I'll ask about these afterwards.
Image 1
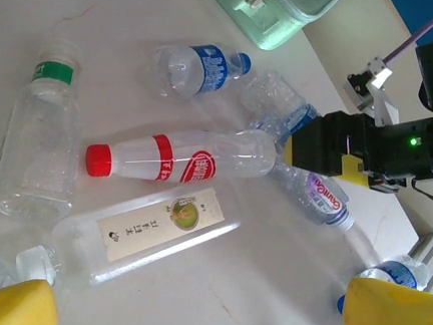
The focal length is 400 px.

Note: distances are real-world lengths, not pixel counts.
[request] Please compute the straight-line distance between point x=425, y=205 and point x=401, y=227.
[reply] 10.9 centimetres
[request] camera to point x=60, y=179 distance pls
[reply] 30.6 centimetres
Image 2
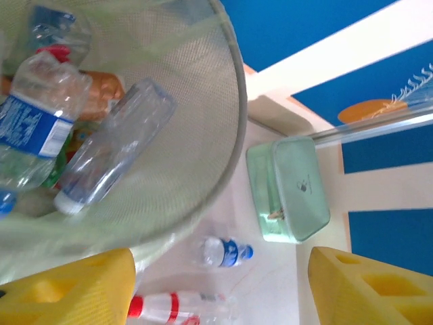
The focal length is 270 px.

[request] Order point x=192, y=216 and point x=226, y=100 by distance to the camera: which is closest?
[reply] Point x=192, y=216
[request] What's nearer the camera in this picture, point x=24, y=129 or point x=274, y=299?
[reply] Point x=24, y=129
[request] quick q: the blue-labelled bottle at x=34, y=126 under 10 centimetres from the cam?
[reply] No
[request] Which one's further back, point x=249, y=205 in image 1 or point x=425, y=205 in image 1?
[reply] Point x=425, y=205 in image 1
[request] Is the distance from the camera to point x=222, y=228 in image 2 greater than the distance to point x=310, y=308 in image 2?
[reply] No
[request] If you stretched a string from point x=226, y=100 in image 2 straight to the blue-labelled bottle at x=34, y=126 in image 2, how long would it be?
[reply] 16.9 centimetres
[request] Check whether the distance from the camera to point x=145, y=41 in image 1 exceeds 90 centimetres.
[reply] No
